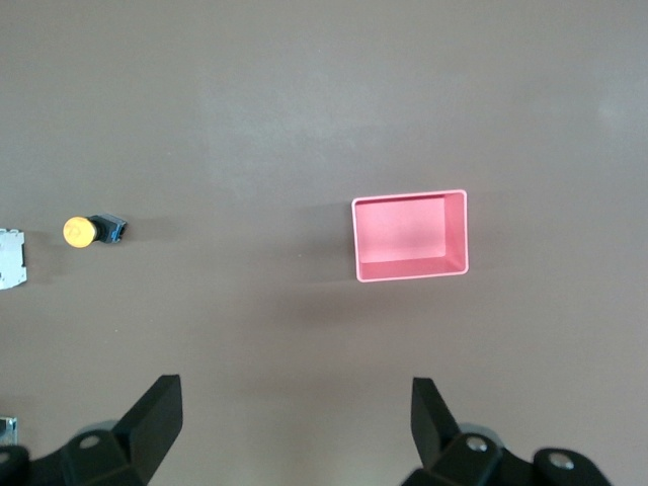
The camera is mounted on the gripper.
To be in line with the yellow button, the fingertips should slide 29.7 centimetres to the left.
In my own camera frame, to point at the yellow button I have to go up.
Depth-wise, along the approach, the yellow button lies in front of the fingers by 33.4 centimetres.
